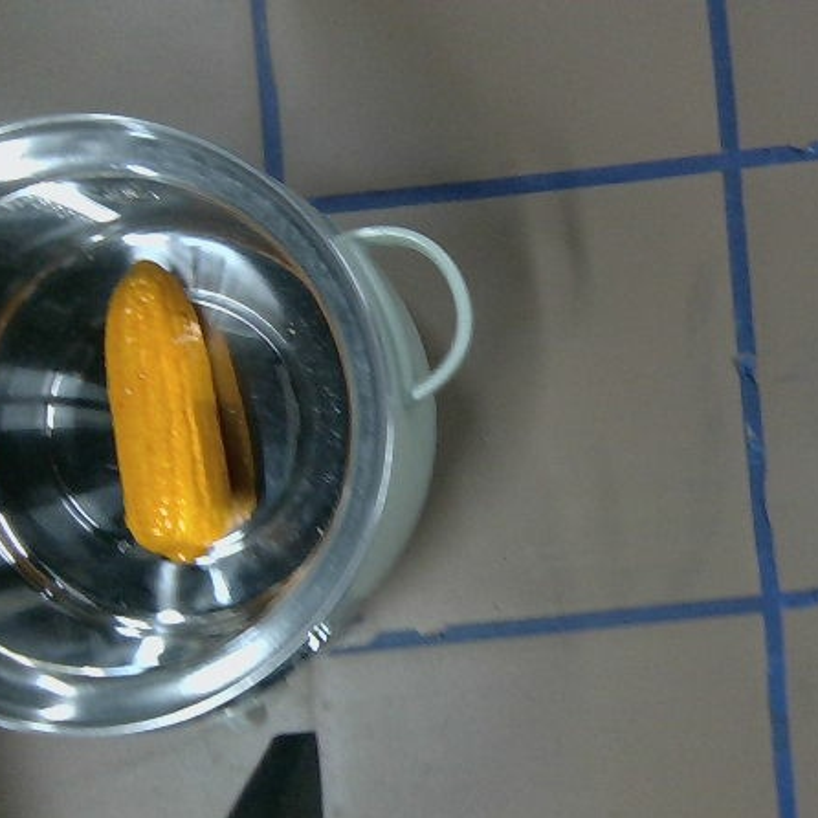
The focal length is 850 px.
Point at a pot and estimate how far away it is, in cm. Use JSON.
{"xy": [55, 628], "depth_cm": 36.9}
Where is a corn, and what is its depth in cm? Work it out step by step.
Position in the image: (182, 505)
Edge pixels: (121, 281), (202, 554)
Size in pixels = √((202 - 121)² + (554 - 281)²) = 285 px
Real size ≈ 12.6 cm
Depth = focal length · real size / size in pixels = 850 · 12.6 / 285 = 37.6 cm
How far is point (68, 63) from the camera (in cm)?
45.0
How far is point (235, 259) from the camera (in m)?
0.399
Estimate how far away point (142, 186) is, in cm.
34.7
